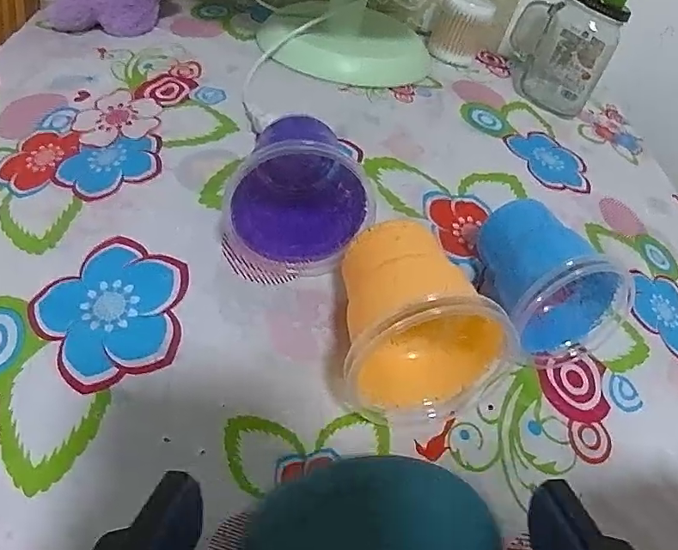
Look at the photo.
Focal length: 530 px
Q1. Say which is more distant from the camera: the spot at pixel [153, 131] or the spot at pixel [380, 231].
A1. The spot at pixel [153, 131].

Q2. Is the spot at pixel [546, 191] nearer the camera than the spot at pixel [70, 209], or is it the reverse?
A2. The spot at pixel [70, 209].

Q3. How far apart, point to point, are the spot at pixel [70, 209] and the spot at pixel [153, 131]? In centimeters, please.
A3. Around 9.5 centimeters.

